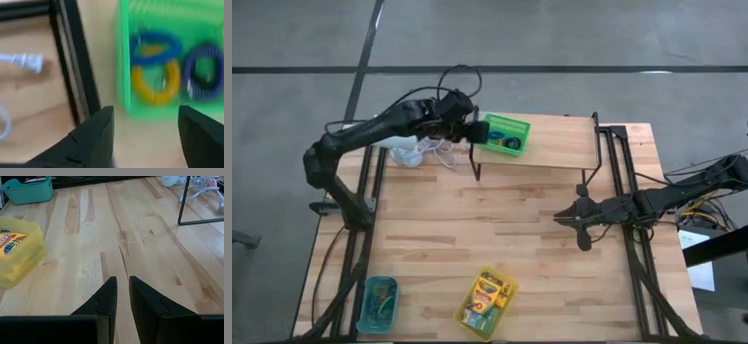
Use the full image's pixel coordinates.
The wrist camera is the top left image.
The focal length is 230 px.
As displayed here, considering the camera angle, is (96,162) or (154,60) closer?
(96,162)

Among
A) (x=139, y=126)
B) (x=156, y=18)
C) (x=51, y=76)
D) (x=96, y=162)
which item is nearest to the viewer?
(x=96, y=162)

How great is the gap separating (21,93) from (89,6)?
0.168 meters

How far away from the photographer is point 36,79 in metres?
0.330

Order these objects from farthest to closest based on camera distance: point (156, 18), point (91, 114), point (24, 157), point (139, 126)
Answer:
point (139, 126), point (24, 157), point (156, 18), point (91, 114)

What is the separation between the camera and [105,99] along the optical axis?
20.8cm

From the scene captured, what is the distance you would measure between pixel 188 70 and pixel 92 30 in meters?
0.105

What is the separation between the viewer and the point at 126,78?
0.172m

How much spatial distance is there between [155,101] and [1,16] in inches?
9.66

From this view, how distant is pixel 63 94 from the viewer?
0.338 m

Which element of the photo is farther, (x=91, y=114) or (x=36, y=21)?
(x=36, y=21)

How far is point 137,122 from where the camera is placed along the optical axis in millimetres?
366

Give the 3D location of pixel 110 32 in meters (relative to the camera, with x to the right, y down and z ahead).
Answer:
(-0.001, -0.049, 0.217)

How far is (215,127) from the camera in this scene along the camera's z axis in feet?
0.261

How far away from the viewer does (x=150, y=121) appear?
373 millimetres

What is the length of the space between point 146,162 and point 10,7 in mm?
300

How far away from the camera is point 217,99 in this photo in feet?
0.793

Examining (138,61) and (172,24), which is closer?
(138,61)

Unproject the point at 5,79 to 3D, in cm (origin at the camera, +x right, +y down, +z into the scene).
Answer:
(-14.2, -0.6, 31.8)

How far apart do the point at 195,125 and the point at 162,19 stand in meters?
0.178

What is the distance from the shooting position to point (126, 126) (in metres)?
0.359

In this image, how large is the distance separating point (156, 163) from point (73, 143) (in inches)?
12.80

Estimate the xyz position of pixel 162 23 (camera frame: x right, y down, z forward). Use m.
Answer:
(0.054, -0.065, 0.242)
